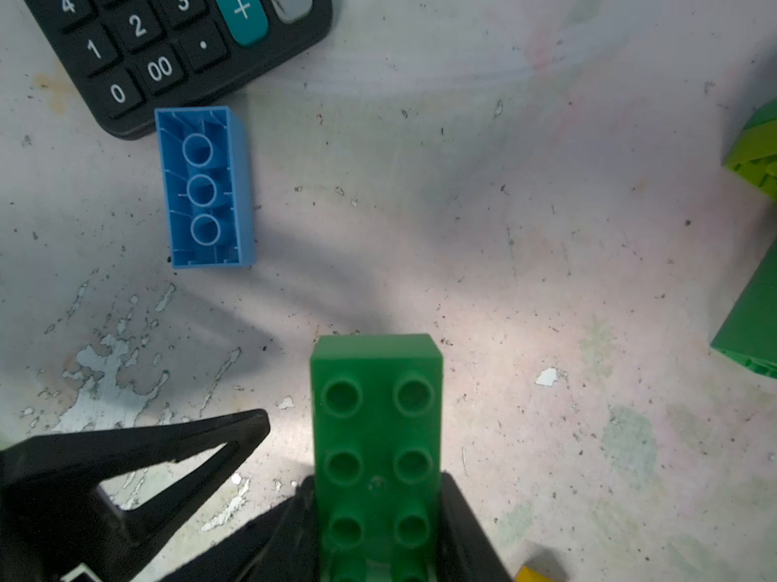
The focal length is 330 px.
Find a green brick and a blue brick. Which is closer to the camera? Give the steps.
Green brick: pixel (354, 459), depth ≈ 7.7 cm
Blue brick: pixel (202, 134), depth ≈ 14.5 cm
Comparison: 7.7 < 14.5
Closer to the camera: green brick
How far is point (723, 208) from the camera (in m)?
0.175
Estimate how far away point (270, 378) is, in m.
0.179
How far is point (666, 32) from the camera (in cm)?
16.3
